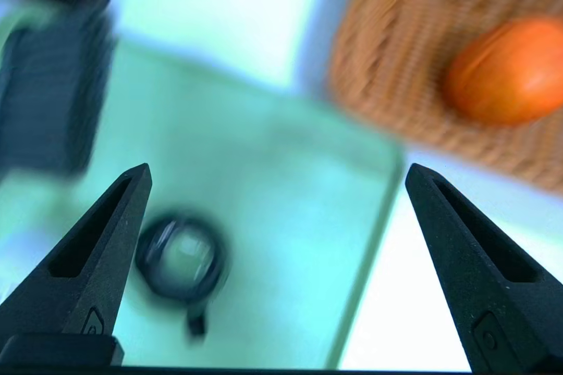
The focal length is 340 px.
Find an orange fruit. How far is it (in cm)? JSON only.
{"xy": [512, 70], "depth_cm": 21.7}
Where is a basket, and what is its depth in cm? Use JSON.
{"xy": [381, 93], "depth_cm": 28.8}
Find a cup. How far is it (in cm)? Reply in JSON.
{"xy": [180, 258], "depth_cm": 28.3}
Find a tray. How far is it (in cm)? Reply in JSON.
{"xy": [277, 130], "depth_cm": 29.5}
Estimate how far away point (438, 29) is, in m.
0.295
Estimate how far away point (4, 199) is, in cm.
29.5
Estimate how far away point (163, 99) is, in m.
0.302
